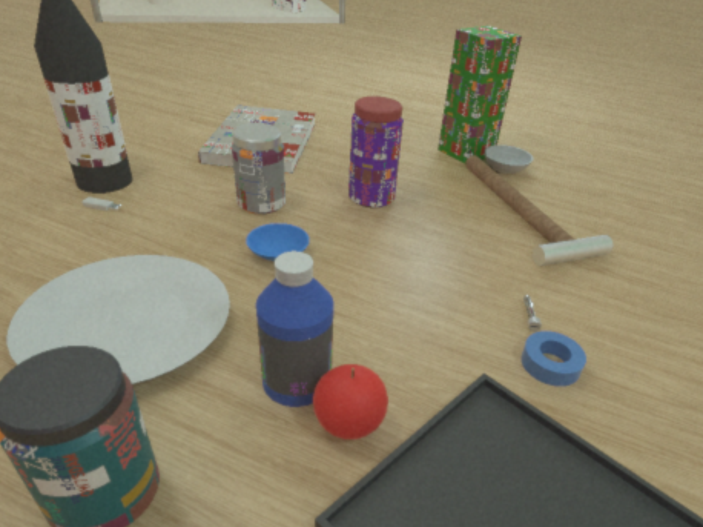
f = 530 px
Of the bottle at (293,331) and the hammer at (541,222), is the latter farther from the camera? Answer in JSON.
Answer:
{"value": true}
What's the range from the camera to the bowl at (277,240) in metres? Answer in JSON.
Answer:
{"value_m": 0.692}
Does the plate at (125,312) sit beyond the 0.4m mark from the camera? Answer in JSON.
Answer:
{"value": true}
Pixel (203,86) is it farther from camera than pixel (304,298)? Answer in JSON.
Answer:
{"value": true}
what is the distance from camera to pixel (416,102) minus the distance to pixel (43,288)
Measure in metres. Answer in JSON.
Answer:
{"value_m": 0.617}
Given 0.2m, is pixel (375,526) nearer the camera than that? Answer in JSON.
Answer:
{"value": false}
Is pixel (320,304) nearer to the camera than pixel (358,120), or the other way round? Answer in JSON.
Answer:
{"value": "pixel (320,304)"}
